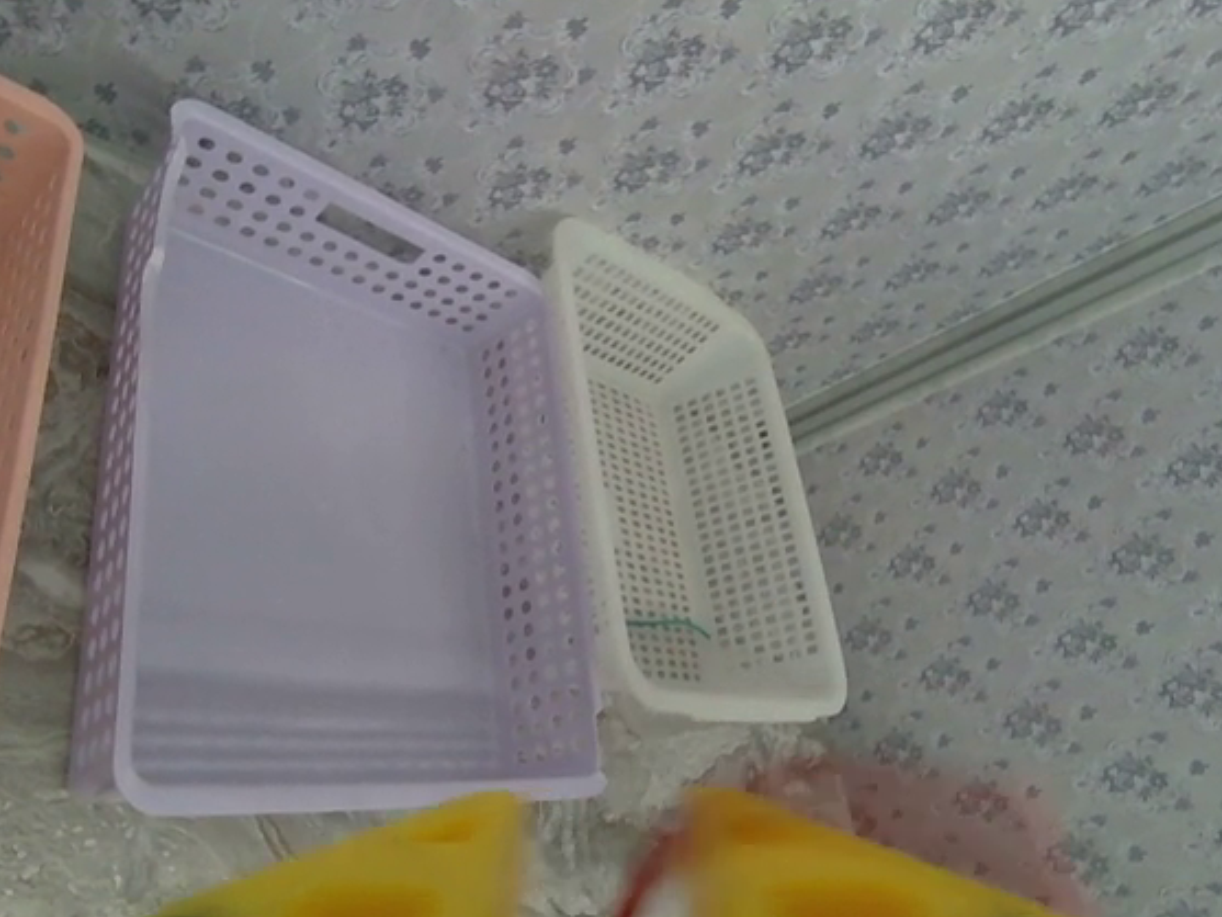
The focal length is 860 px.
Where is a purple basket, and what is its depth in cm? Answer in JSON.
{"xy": [317, 490], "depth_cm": 49.2}
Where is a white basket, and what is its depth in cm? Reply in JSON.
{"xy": [689, 512], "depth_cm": 75.3}
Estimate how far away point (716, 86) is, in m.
0.528
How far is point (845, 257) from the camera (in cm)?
71.3
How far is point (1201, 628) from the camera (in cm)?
69.5
